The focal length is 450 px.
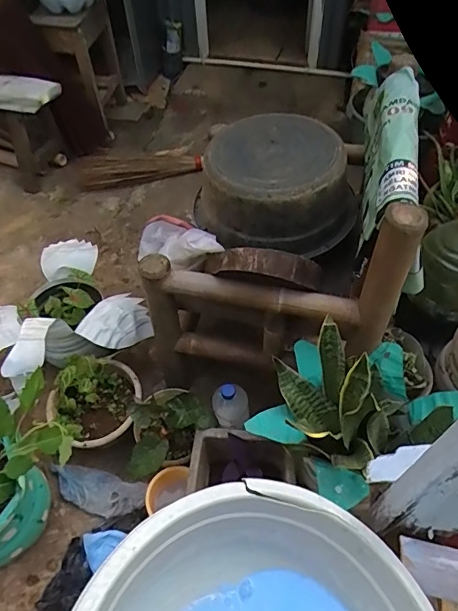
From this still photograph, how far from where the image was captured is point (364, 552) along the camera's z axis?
41.2 centimetres

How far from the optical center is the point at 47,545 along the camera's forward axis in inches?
44.44

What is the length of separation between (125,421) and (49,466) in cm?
26.9

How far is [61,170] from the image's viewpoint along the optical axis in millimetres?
2059

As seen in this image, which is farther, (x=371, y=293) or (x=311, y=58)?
(x=311, y=58)

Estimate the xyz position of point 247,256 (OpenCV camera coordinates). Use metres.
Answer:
(0.035, -0.094, 0.858)

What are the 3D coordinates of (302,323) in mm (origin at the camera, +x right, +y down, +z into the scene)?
(170, 41, 1035)

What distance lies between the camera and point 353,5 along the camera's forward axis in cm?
219.6

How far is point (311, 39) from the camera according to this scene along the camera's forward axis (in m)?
2.320

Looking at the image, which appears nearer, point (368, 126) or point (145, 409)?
point (145, 409)

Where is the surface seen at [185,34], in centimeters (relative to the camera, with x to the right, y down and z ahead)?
(-23.0, -143.9, 236.8)

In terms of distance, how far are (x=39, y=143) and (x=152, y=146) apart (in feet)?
1.687

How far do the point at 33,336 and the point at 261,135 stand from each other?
747 millimetres

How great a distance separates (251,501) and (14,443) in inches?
26.38

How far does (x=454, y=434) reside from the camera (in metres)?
0.333

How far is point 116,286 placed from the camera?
1.628 metres

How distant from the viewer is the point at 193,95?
7.576ft

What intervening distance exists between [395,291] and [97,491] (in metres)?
0.898

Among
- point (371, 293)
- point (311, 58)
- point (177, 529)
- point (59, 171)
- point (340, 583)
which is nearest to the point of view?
point (177, 529)

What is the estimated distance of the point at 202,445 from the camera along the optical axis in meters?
1.041

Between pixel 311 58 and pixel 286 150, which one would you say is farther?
pixel 311 58

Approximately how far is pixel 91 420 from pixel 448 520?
3.150 feet

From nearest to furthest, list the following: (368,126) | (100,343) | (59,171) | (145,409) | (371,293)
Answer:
1. (371,293)
2. (145,409)
3. (368,126)
4. (100,343)
5. (59,171)
